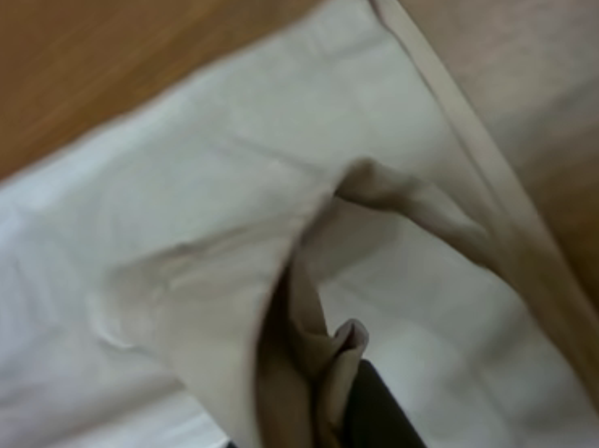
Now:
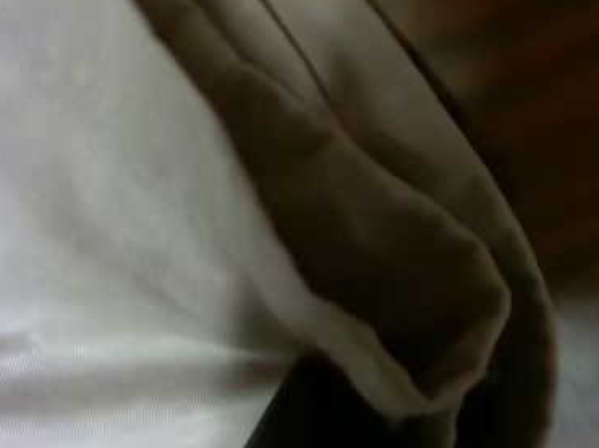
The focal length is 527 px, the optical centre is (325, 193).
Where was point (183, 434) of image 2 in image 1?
out of view
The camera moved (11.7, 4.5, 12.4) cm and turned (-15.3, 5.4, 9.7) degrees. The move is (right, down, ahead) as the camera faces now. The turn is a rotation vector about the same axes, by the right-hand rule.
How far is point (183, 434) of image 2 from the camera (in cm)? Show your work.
Same point in image 1: out of view, so can't triangulate
Depth ≈ 11.2 cm
